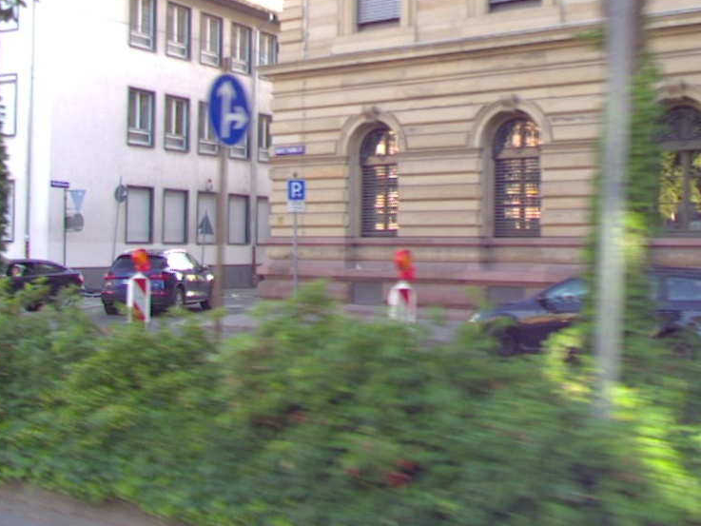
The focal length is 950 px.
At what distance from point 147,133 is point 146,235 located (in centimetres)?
363

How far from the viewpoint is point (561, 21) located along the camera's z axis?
18.2 metres

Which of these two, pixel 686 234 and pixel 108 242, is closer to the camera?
pixel 686 234

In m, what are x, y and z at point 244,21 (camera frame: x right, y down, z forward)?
(-4.35, -9.81, 39.54)

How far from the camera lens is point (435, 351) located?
1705 centimetres

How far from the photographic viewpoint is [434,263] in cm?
1993

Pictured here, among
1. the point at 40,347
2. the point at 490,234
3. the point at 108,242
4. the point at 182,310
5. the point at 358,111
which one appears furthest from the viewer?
the point at 108,242

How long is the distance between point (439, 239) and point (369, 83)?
384cm

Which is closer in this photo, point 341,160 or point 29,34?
point 341,160

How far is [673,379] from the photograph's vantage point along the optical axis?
12490 millimetres

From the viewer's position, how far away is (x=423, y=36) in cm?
2015

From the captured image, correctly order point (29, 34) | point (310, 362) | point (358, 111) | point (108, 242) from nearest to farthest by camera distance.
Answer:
point (310, 362) < point (358, 111) < point (29, 34) < point (108, 242)

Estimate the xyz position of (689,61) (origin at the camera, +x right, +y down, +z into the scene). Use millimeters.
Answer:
(6155, -3544, 16630)

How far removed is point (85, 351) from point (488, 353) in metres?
7.50

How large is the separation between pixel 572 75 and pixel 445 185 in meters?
3.52

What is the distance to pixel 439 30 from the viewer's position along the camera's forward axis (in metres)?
20.0

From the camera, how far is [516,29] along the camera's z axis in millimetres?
18732

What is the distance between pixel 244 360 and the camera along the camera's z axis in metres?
14.7

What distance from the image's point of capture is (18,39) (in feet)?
106

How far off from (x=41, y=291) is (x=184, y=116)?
29.8m

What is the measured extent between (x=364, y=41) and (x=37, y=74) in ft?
49.5

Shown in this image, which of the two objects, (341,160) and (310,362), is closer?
(310,362)

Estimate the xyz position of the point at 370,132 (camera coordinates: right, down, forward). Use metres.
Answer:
(0.49, -2.88, 21.37)
